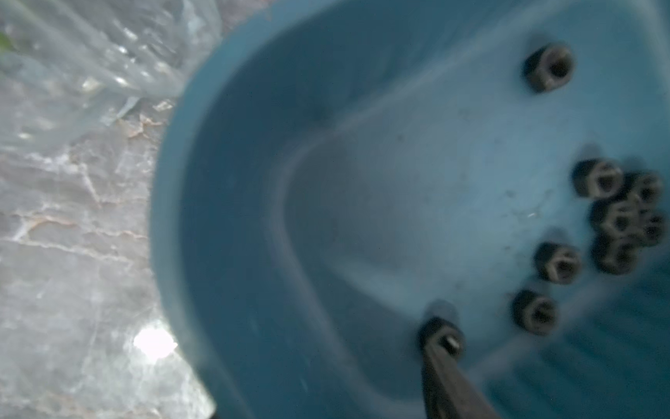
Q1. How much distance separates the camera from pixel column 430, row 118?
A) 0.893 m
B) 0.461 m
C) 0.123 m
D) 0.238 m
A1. C)

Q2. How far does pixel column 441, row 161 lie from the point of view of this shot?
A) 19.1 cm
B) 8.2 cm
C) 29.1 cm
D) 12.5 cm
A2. D)

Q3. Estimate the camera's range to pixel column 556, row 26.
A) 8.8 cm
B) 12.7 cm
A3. B)

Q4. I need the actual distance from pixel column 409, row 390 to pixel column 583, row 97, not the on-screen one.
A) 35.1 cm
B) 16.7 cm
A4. B)

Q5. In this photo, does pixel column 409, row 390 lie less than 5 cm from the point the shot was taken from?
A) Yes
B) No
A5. B)

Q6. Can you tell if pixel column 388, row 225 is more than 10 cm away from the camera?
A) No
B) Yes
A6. B)

